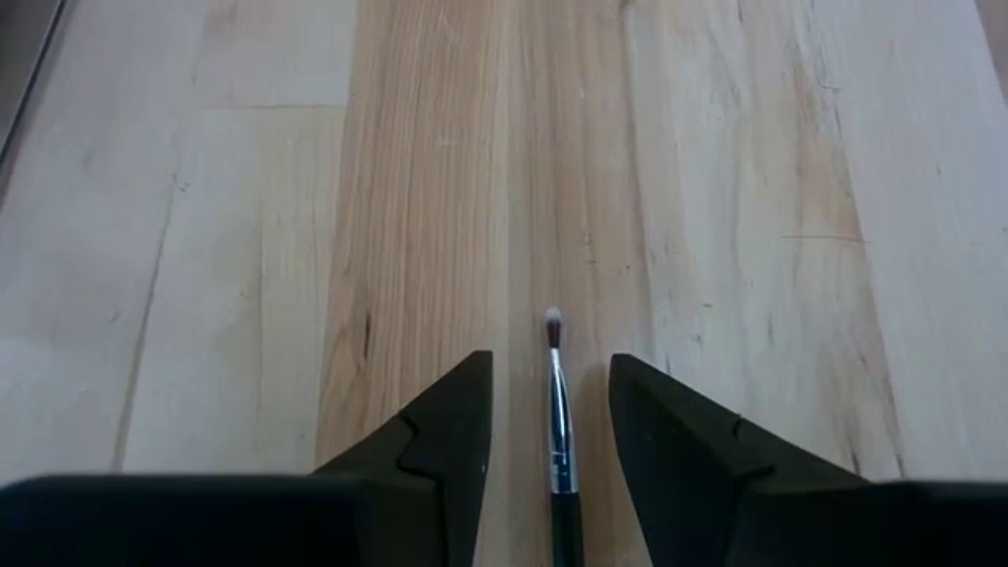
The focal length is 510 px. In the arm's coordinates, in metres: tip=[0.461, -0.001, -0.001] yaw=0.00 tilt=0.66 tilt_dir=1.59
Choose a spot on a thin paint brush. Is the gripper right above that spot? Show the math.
Thin paint brush: pixel (555, 426)
Spot straight below the gripper: (550, 377)
Gap right in the picture ≈ 0.000 m
Gap up in the picture ≈ -0.011 m
Picture right, in the arm's axes = (cos(yaw), sin(yaw)) = (cos(0.00), sin(0.00)) = (1.000, 0.000)
Picture up, in the arm's axes = (-sin(yaw), cos(yaw)) = (0.000, 1.000)
Move = gap right × picture right + gap up × picture up = 0.000 × (1.000, 0.000) + (-0.011) × (0.000, 1.000) = (0.000, -0.011) m
Target = tip + move = (0.461, -0.001) + (0.000, -0.011) = (0.461, -0.012) m
Length of the move = √(0.000² + (-0.011)²) = 0.011 m
Lined up (within 0.02 m)? 0.011 < 0.02, so yes
